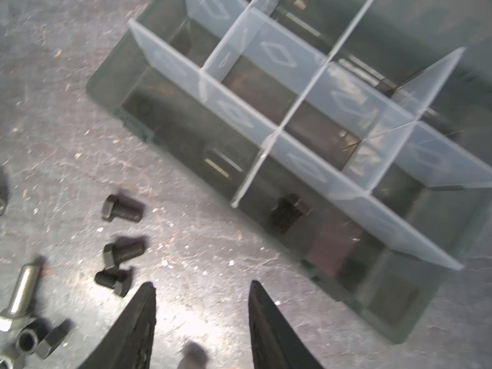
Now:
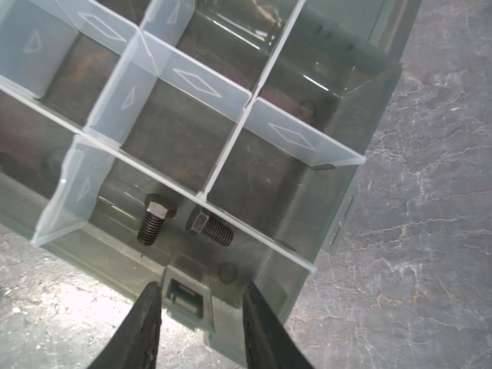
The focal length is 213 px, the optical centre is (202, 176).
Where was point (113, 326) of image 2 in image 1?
[241, 292]
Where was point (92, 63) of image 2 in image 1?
[246, 79]
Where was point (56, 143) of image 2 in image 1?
[212, 136]
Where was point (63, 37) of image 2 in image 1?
[234, 57]
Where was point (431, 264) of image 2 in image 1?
out of view
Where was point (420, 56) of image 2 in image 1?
out of view
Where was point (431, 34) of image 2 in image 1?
out of view
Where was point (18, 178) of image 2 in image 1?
[181, 159]
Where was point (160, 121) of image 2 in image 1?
[297, 131]
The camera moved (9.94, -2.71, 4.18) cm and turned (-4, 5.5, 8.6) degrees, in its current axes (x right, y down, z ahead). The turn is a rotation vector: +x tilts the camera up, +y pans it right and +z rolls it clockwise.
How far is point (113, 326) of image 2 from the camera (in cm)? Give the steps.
Same point in image 1: (241, 292)
Lens distortion: small, but non-square pixels can throw off triangulation
Depth by eye ≈ 16.7 cm
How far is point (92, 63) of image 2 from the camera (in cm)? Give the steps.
Same point in image 1: (246, 79)
Lens distortion: small, but non-square pixels can throw off triangulation
Depth by eye ≈ 17.1 cm
